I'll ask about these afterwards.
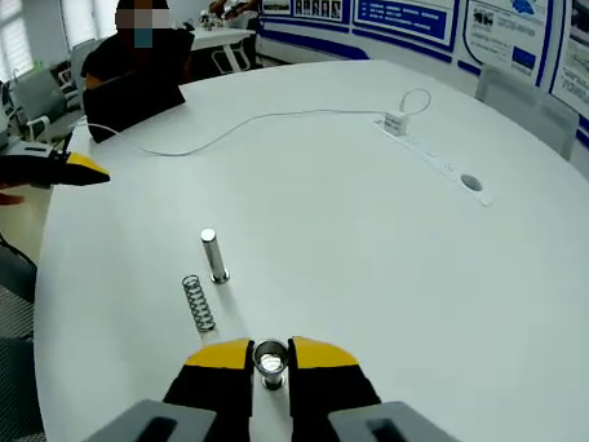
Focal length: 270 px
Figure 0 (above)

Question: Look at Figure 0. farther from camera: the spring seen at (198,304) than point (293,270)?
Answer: no

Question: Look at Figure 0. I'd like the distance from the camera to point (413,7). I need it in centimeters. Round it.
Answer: about 158 centimeters

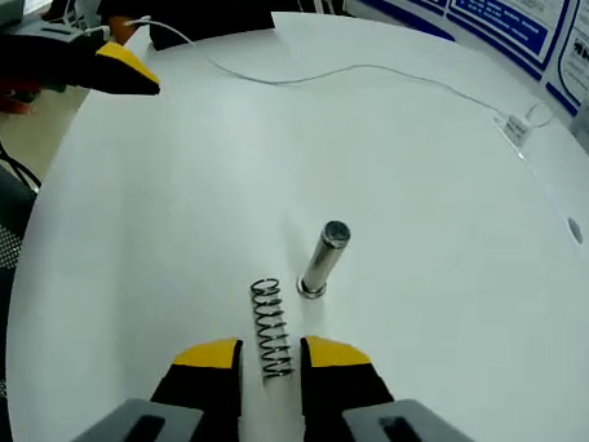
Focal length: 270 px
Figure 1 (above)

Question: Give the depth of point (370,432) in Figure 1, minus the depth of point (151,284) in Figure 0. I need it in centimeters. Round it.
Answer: -18 centimeters

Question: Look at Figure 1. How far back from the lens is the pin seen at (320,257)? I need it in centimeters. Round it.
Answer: about 11 centimeters

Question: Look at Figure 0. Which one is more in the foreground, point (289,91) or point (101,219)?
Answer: point (101,219)

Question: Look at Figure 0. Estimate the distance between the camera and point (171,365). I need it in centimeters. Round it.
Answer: about 17 centimeters

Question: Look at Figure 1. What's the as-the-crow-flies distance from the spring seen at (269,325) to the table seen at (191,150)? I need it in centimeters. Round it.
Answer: about 15 centimeters

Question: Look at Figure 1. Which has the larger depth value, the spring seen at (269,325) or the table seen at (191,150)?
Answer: the table

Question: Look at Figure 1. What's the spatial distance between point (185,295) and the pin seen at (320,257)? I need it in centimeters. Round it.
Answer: about 8 centimeters

